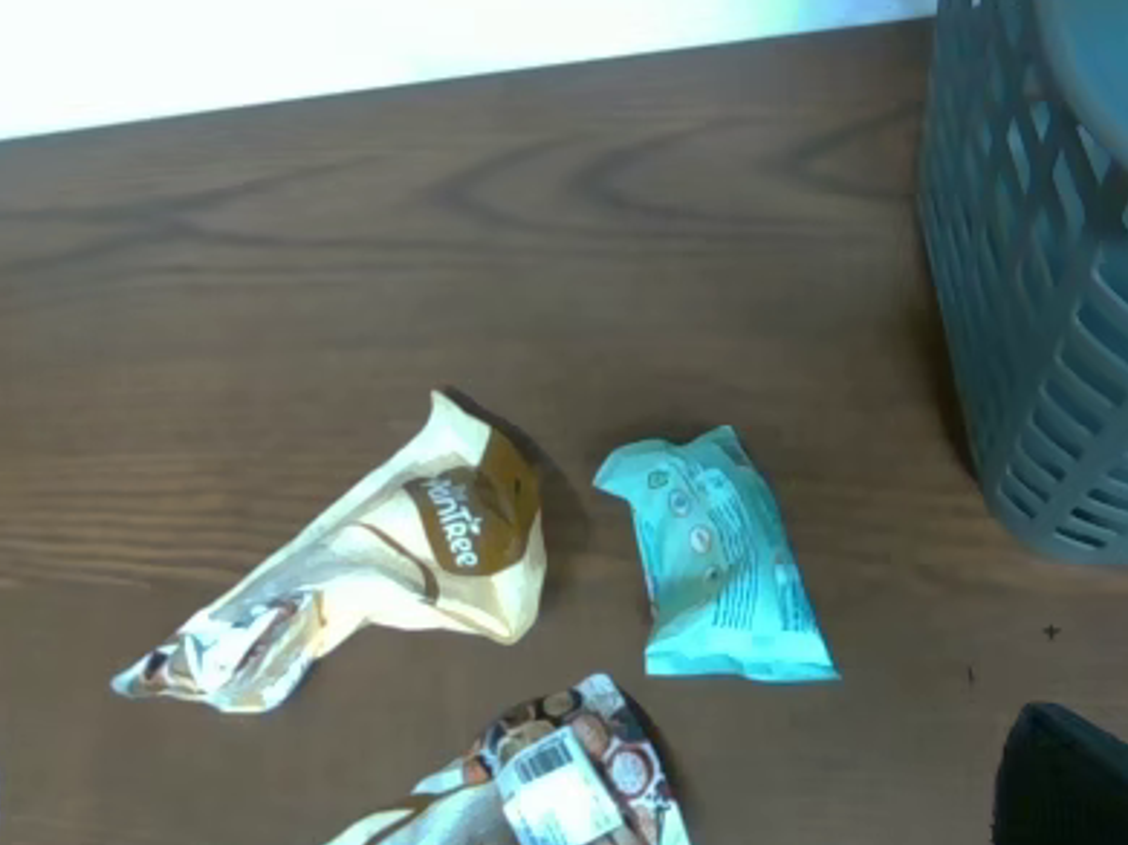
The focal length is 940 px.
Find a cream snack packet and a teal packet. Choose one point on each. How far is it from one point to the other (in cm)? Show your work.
Cream snack packet: pixel (417, 557), depth ≈ 42.0 cm
Teal packet: pixel (733, 612), depth ≈ 38.4 cm
Gap in the image plane ≈ 13.1 cm
Depth gap = 42.0 - 38.4 = 3.6 cm
Distance = sqrt(gap in the image plane^2 + depth gap^2) = sqrt(13.1^2 + 3.6^2) = 13.6 cm
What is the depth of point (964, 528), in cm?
41.5
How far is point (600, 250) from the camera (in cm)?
53.0
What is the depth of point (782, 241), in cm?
50.4
